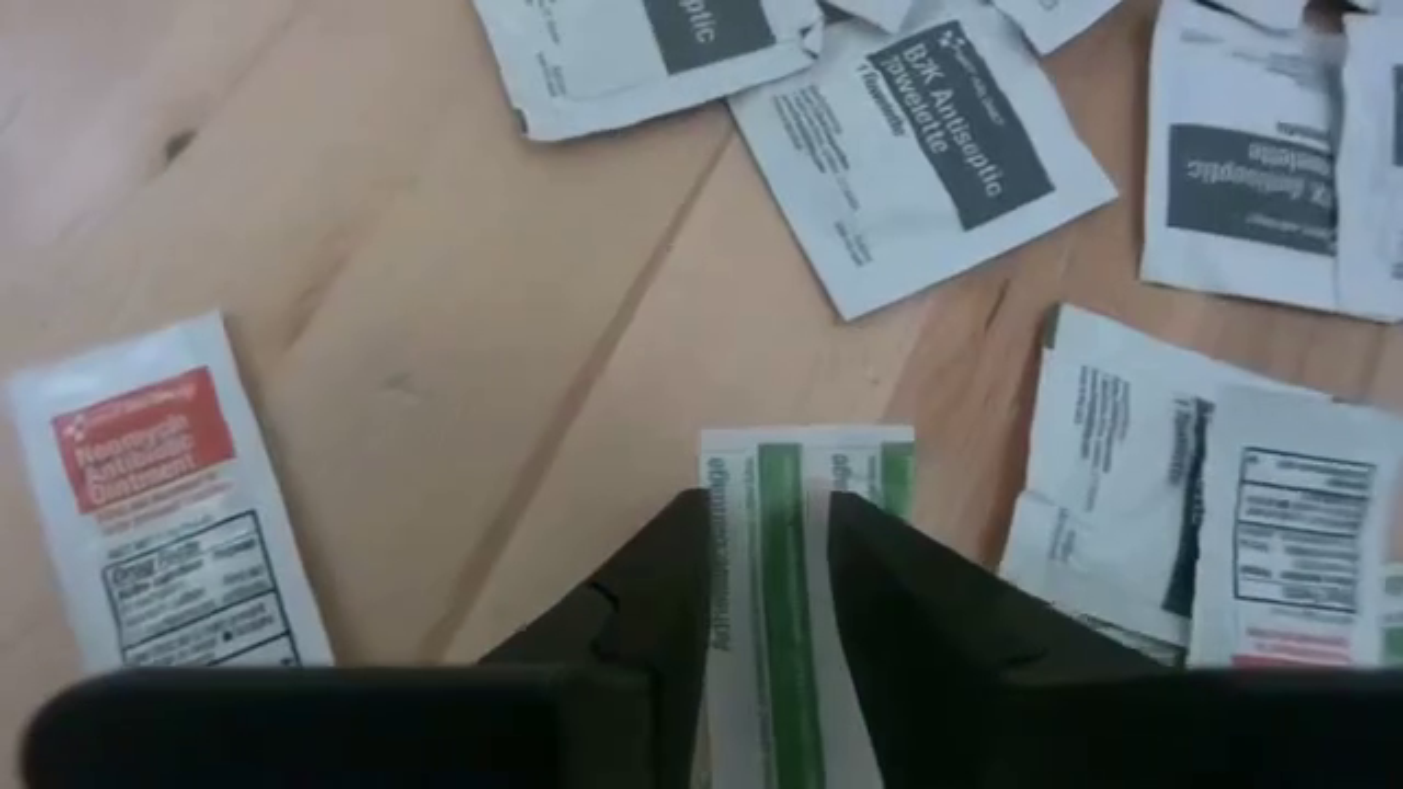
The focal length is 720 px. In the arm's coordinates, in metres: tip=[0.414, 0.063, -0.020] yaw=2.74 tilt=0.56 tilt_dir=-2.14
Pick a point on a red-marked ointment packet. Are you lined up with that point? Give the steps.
Red-marked ointment packet: pixel (163, 516)
Going straight down, the gripper lands at: (768, 515)
Offset right in the picture ≈ -0.089 m
Offset up in the picture ≈ -0.001 m
Picture right, in the arm's axes = (cos(yaw), sin(yaw)) = (cos(2.74), sin(2.74)) = (-0.920, 0.391)
Picture up, in the arm's axes = (-sin(yaw), cos(yaw)) = (-0.391, -0.920)
Move = offset right × picture right + offset up × picture up = -0.089 × (-0.920, 0.391) + (-0.001) × (-0.391, -0.920) = (0.082, -0.034) m
Goal = tip + move = (0.414, 0.063) + (0.082, -0.034) = (0.496, 0.029) m
Length of the move = √(0.082² + (-0.034)²) = 0.089 m
Lined up (within 0.02 m)? 0.089 ≥ 0.02, so no
